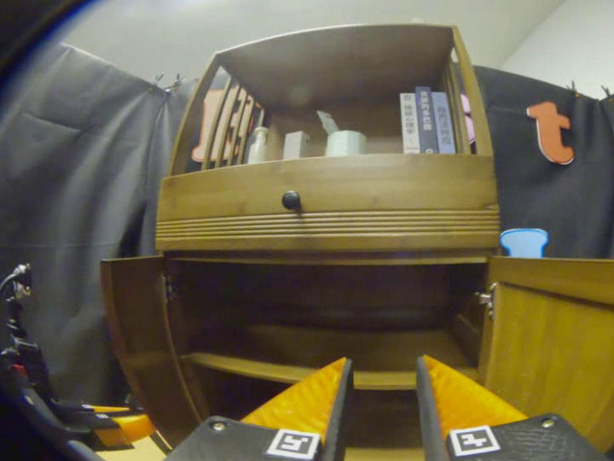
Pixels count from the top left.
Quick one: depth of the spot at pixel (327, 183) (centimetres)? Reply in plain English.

The spot at pixel (327, 183) appears at a camera distance of 40.4 centimetres.

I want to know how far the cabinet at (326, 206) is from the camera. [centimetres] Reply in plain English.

The cabinet at (326, 206) sits 40.0 centimetres from the camera.

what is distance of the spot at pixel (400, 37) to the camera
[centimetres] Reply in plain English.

The spot at pixel (400, 37) is at a depth of 53.4 centimetres.

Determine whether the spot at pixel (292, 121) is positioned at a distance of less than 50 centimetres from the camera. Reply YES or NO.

NO

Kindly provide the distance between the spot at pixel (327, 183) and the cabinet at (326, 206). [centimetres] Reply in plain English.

In the real scene, the spot at pixel (327, 183) and the cabinet at (326, 206) are separated by 4.0 centimetres, point to point.

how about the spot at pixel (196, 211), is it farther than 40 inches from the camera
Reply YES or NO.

NO

